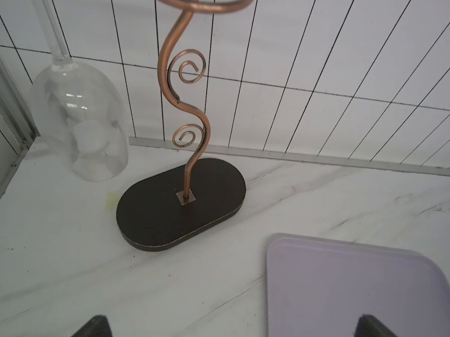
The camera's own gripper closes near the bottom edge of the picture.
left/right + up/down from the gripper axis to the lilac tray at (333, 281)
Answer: 6.3 in to the right, then 8.3 in down
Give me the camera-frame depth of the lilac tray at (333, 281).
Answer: Roughly 15.2 in
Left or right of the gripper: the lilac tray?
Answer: Right
